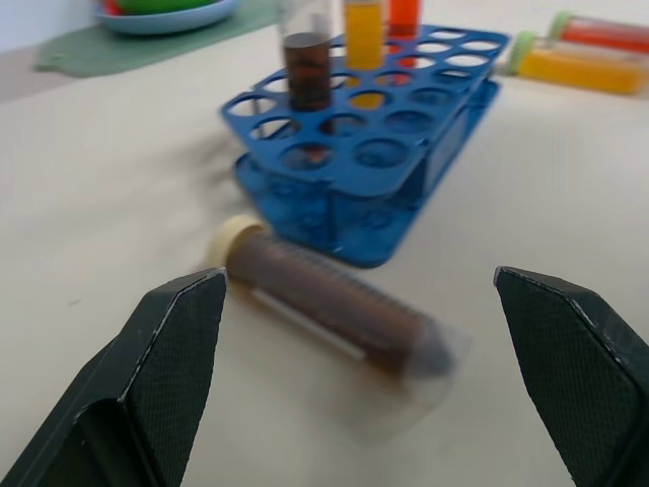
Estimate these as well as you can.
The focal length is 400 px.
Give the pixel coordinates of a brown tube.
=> x=330, y=307
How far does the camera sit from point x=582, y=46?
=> Close to 33.6 centimeters.
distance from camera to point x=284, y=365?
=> Looks like 15.7 centimeters.
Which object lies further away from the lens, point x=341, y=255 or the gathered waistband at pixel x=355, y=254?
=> I can't find the gathered waistband in this picture.
